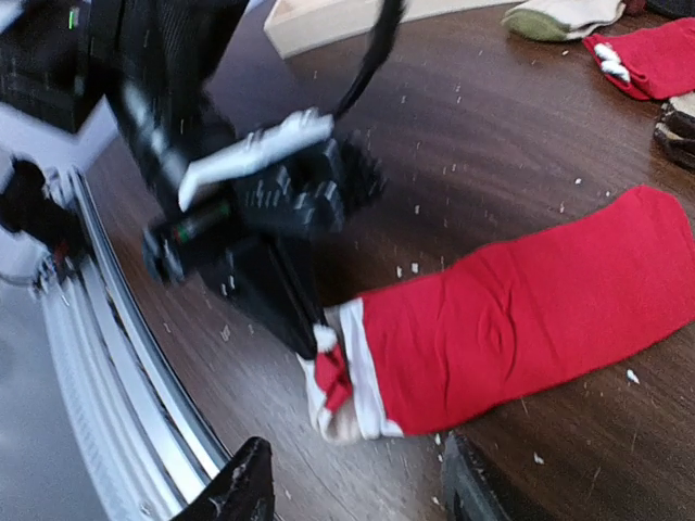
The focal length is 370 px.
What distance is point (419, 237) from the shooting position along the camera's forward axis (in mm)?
227

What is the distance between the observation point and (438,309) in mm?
195

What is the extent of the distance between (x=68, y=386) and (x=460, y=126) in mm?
437

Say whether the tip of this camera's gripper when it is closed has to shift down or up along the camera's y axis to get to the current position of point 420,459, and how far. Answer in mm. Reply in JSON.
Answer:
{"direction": "down", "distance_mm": 49}

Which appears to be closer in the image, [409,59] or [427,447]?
[427,447]

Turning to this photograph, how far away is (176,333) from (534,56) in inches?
15.05

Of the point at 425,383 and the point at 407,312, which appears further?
the point at 407,312

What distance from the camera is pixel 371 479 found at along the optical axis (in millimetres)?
170

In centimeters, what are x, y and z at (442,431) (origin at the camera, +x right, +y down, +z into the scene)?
(4.6, 8.9, 17.0)

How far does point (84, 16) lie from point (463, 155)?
26.6cm

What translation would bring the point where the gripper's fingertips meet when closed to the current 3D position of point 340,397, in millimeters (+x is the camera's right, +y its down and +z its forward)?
(-7, 11, 74)

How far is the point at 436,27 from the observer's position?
0.33m

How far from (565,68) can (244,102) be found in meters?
0.33

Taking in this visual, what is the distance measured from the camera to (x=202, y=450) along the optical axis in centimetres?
21.0

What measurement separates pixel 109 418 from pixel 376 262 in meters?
0.26

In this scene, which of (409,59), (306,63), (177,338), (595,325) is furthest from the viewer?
(306,63)

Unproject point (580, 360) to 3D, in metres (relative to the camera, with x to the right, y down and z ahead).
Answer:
(0.113, 0.051, 0.155)

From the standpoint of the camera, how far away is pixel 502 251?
0.20 m

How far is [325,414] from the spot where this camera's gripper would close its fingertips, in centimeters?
8.1

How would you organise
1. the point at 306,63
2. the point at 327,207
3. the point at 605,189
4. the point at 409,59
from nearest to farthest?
the point at 327,207 < the point at 605,189 < the point at 409,59 < the point at 306,63

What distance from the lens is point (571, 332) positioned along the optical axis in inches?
6.37

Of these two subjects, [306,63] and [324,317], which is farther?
[306,63]

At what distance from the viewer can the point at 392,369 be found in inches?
7.30

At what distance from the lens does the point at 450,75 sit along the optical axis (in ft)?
0.95

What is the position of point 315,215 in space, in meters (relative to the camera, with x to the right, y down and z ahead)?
(-0.010, -0.012, 0.103)

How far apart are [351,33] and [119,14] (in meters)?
0.32

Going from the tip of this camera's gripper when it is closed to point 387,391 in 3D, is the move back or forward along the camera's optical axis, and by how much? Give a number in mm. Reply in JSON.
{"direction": "forward", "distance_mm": 86}
